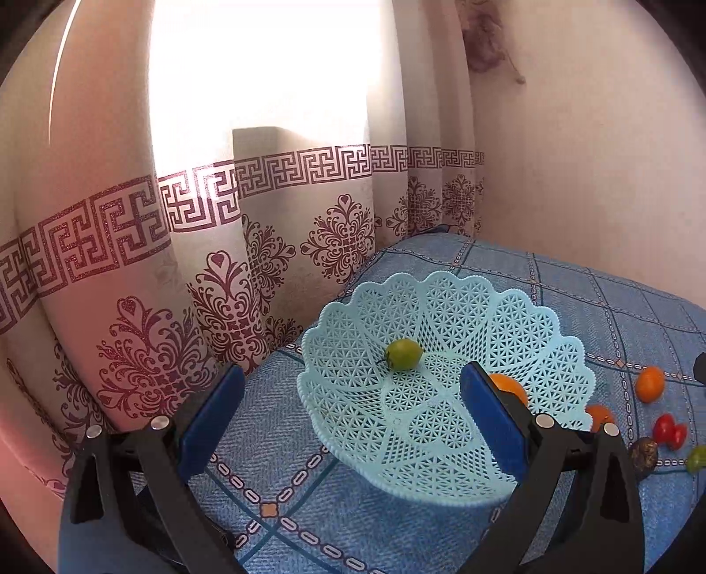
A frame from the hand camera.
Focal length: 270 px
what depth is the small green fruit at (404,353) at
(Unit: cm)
22.0 centimetres
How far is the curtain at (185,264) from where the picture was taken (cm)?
20.1 centimetres
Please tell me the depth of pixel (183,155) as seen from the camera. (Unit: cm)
15.9 centimetres
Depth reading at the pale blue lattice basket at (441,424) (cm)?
17.4 centimetres
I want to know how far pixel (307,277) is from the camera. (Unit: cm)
42.0 centimetres
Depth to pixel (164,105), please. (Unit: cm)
13.9 centimetres
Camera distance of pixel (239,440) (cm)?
16.8 centimetres
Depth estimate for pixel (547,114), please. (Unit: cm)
66.2 centimetres
